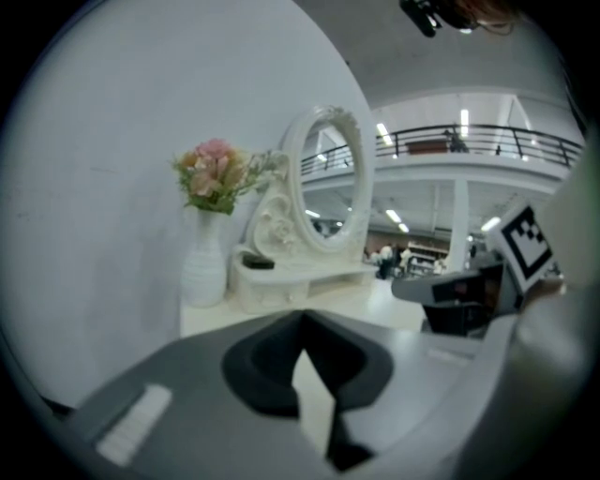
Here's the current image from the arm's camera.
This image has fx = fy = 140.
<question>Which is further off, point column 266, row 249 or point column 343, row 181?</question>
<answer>point column 343, row 181</answer>
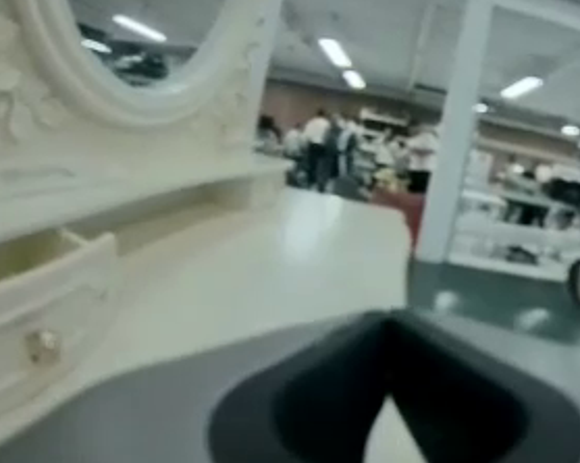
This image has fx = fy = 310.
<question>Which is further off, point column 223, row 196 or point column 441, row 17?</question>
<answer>point column 441, row 17</answer>
